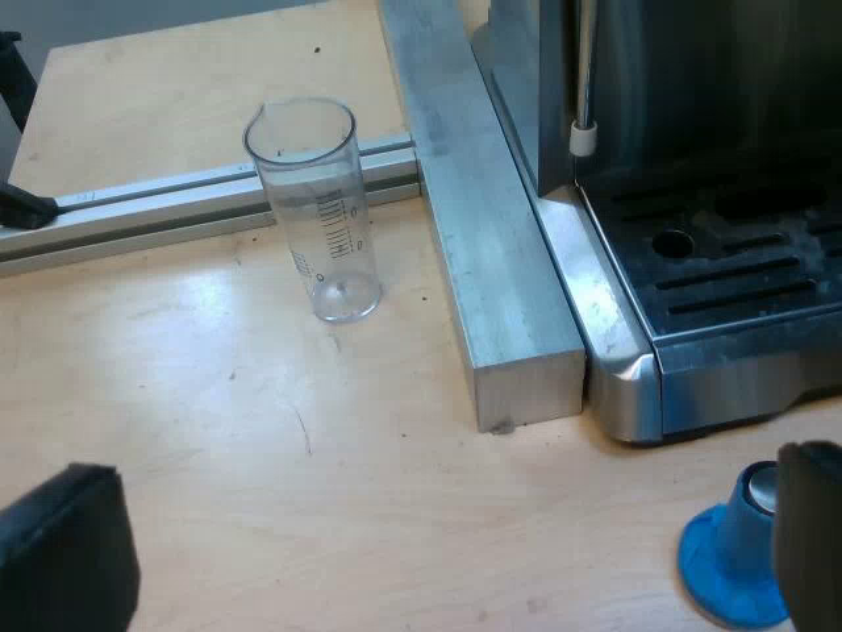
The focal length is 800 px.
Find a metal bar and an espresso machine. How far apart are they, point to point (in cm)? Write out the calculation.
Metal bar: pixel (500, 263), depth ≈ 39.2 cm
Espresso machine: pixel (737, 290), depth ≈ 35.7 cm
Gap in the image plane ≈ 10.3 cm
Depth gap = 39.2 - 35.7 = 3.5 cm
Total distance = √(gap in the image plane² + depth gap²) = √(10.3² + 3.5²) = 10.9 cm
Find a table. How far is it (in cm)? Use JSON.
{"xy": [263, 461], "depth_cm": 39.3}
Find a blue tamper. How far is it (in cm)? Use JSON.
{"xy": [724, 569], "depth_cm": 31.6}
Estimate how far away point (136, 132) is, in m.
0.592
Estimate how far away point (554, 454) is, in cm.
37.8
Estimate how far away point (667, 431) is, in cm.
35.8
